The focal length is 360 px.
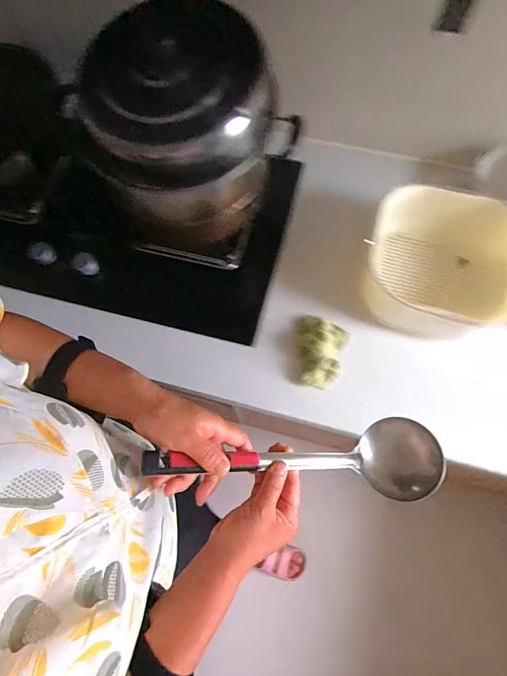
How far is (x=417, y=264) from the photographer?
2.502 ft

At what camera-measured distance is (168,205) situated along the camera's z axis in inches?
22.57

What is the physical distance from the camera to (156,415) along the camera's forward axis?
354 millimetres

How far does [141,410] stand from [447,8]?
2.636 ft

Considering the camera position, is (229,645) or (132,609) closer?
(132,609)

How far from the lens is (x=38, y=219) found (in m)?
0.77

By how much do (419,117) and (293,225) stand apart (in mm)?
468

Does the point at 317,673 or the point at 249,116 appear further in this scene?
the point at 317,673

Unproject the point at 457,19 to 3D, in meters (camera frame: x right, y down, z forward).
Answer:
(0.353, -0.548, 0.621)

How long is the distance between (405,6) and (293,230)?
0.41 meters

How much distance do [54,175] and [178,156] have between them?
306 mm

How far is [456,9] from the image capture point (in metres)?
0.61

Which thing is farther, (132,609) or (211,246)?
(211,246)

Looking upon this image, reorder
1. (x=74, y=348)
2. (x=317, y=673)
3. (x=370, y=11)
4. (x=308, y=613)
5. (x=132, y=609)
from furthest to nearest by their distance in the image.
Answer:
(x=308, y=613) > (x=317, y=673) > (x=370, y=11) > (x=74, y=348) > (x=132, y=609)

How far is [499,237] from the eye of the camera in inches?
26.22

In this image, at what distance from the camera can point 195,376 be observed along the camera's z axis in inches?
27.83

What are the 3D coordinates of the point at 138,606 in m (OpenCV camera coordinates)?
(-0.090, 0.210, 0.282)

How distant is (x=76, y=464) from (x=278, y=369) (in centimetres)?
47.5

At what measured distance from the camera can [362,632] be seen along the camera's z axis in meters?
1.38

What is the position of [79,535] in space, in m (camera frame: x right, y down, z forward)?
(-0.121, 0.137, 0.250)

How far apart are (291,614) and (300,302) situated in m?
1.36

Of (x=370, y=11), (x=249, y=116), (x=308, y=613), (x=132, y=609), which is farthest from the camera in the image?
(x=308, y=613)

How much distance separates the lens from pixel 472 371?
24.98 inches
